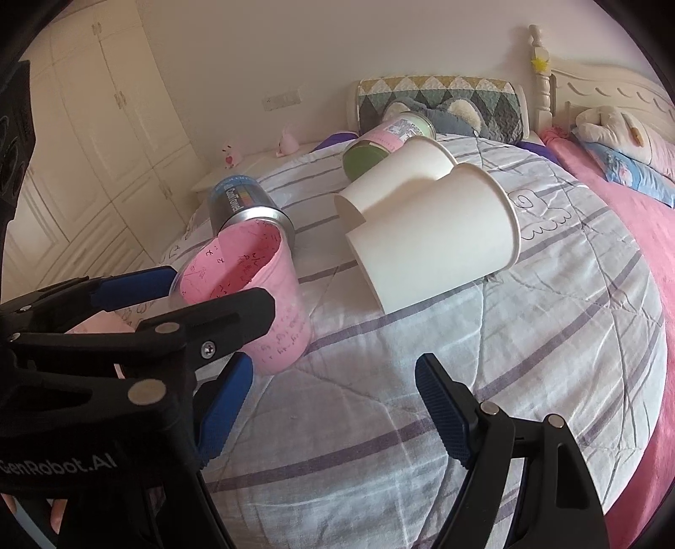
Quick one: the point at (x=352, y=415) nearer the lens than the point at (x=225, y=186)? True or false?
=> True
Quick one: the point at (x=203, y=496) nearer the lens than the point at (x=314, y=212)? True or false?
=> True
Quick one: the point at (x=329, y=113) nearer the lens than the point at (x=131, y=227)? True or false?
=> True
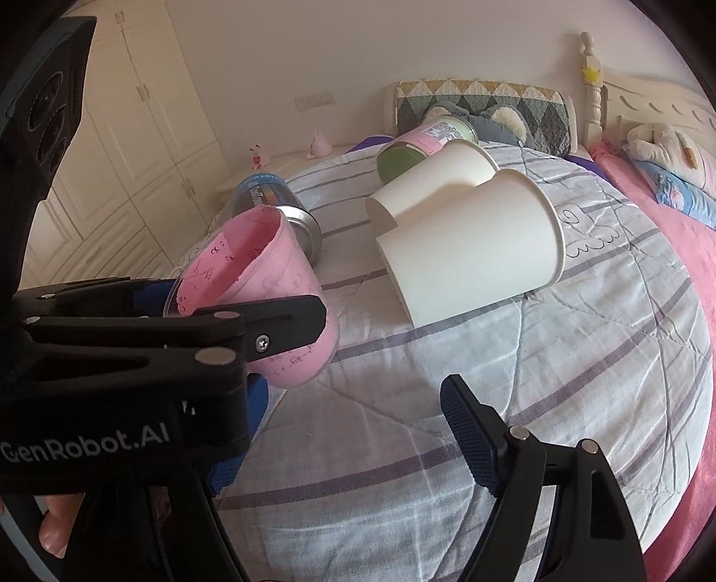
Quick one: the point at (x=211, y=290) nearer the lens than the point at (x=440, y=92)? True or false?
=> True
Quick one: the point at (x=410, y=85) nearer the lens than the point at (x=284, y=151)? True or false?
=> True
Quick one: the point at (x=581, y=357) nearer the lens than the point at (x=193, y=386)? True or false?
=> False
